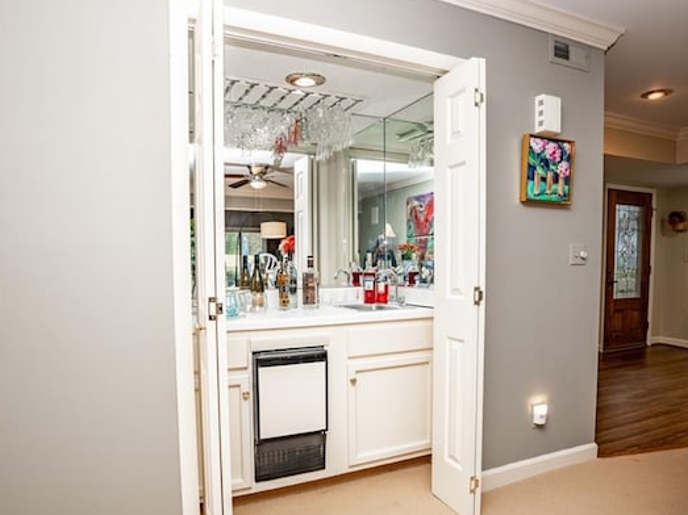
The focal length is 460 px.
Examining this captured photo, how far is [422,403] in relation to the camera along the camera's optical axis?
8.16ft

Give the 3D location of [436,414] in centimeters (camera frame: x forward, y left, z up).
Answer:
(224, -45, -78)

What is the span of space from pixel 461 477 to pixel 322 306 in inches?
50.1

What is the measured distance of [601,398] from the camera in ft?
12.6

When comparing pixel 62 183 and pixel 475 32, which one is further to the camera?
pixel 475 32

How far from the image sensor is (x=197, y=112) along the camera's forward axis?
1569 millimetres

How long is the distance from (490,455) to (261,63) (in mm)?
2437

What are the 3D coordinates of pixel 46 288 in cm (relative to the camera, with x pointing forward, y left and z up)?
(153, 99, -10)

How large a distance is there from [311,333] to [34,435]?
1.15 metres

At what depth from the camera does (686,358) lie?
5.32 meters

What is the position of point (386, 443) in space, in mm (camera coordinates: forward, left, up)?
(2405, -223, -986)

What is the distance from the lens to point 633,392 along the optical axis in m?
4.01

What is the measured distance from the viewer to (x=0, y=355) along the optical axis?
1485 mm

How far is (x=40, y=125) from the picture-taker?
1.51 m

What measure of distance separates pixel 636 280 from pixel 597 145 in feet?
13.8

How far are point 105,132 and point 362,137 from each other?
2.10 meters

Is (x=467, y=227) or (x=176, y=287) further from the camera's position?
(x=467, y=227)

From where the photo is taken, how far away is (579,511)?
209 cm

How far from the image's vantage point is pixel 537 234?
2.44 meters

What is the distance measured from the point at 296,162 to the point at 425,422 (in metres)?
1.85

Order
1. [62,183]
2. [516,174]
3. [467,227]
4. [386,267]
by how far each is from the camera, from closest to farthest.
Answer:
[62,183], [467,227], [516,174], [386,267]

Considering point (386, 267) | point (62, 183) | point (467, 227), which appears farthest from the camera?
point (386, 267)

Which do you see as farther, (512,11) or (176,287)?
(512,11)
